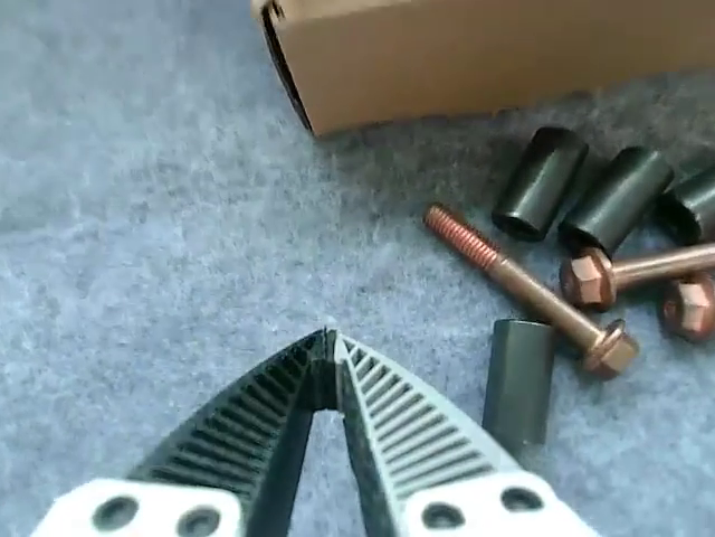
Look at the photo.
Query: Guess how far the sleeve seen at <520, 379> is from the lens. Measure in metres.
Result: Around 0.15 m.
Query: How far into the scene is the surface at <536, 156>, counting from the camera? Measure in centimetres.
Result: Around 17 cm.
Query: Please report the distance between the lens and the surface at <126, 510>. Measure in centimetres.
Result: Around 7 cm.
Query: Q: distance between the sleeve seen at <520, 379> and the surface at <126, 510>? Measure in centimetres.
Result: Around 11 cm.
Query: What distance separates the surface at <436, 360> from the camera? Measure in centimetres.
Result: Around 17 cm.
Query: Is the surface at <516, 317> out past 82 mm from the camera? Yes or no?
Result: Yes.
